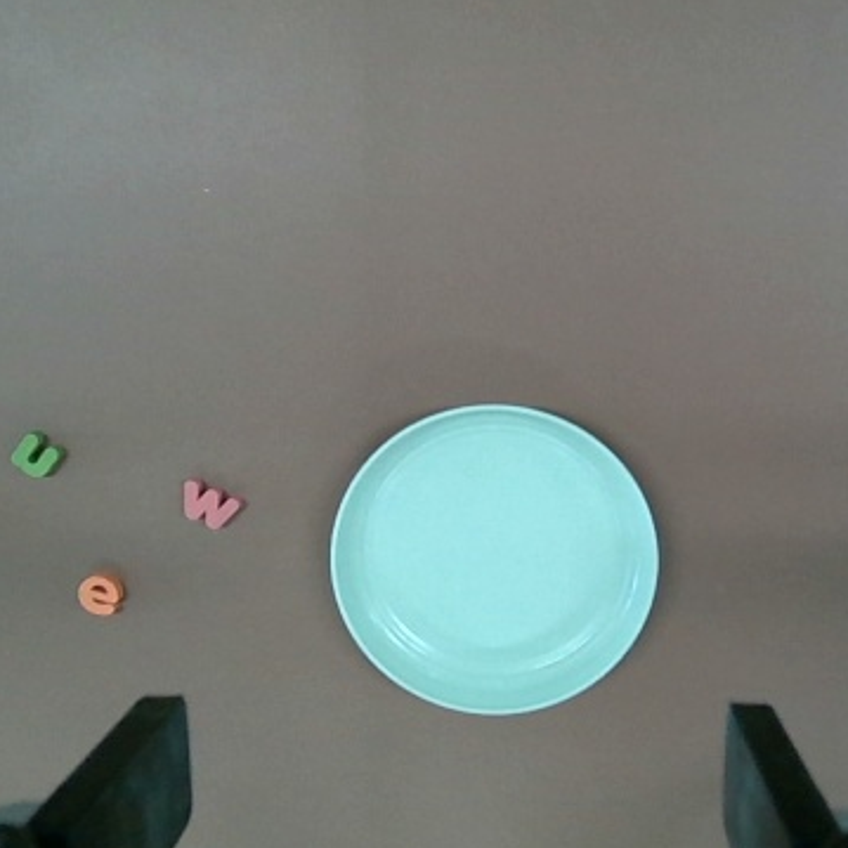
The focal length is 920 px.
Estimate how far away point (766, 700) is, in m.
0.594
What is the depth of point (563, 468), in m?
0.562
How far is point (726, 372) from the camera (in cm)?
55.8
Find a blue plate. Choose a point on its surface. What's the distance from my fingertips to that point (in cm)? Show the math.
Where the fingertips would meet: at (465, 723), depth ≈ 16.4 cm
Blue plate: at (497, 535), depth ≈ 57.2 cm
Forward = object depth − fingertip depth = 57.2 − 16.4 = 40.8 cm
Right of the fingertips ≈ -0.7 cm
Down from the fingertips ≈ 3.0 cm
Distance = √(forward² + right² + down²) = √(40.8² + (-0.7)² + 3.0²) = 40.9 cm
